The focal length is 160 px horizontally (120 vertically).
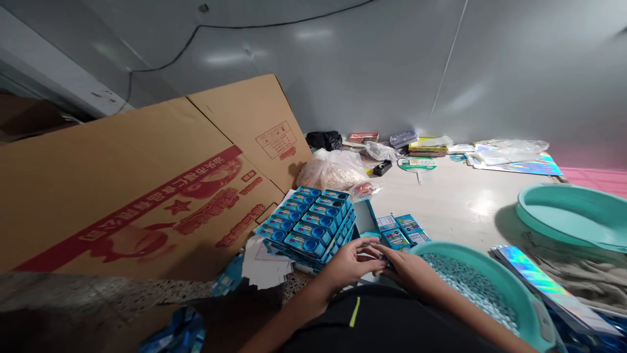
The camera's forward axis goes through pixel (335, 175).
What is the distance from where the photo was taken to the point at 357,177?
920mm

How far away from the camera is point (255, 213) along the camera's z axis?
0.785 meters

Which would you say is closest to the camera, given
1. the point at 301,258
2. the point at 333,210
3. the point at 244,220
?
the point at 333,210

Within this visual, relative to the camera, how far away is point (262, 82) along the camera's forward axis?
0.624m

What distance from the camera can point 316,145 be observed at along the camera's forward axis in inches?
48.19

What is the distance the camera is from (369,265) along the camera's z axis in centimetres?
27.9

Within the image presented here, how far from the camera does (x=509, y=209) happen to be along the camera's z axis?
0.702 meters

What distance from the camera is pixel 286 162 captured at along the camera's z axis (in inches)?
34.83

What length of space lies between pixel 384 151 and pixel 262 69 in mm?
1184

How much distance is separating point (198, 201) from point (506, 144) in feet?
5.276

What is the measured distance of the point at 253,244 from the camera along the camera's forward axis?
0.748 metres

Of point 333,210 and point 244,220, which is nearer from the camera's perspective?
point 333,210

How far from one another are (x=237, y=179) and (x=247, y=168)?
0.247ft

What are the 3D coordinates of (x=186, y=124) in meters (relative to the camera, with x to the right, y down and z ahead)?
(-0.442, -0.201, 0.463)

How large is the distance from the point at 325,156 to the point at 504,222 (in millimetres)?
887

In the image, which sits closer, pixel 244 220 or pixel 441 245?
pixel 441 245

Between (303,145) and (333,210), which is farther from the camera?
(303,145)

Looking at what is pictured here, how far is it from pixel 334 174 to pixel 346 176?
72mm

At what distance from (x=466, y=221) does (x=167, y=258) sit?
46.06 inches

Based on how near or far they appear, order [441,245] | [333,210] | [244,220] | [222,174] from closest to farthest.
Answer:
[333,210], [441,245], [222,174], [244,220]

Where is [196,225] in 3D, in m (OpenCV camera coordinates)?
(-0.508, 0.243, 0.570)

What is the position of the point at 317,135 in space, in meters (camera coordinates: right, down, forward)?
(-0.143, -0.431, 1.278)

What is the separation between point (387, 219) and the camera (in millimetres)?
718
